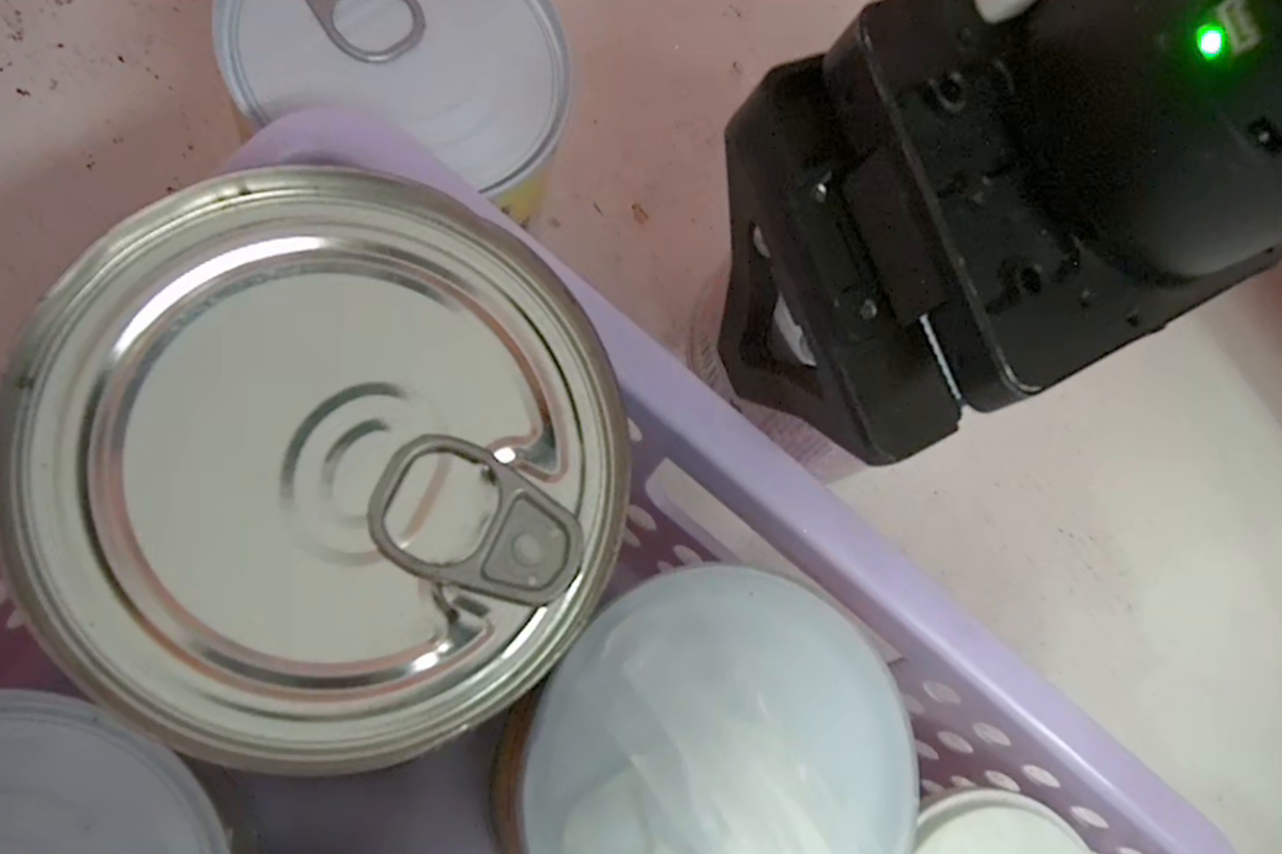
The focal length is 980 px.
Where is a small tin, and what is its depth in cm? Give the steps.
Pixel: (308, 424)
Opposite edges: (243, 768), (372, 175)
Size in the image = √((372 − 243)² + (768 − 175)²) = 607 px
Actual size ≈ 8.4 cm
Distance from the camera = focal length × actual size / size in the image = 980 × 8.4 / 607 = 13.6 cm
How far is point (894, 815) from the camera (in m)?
0.184
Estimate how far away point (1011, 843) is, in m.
0.204
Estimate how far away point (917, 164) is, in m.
0.162
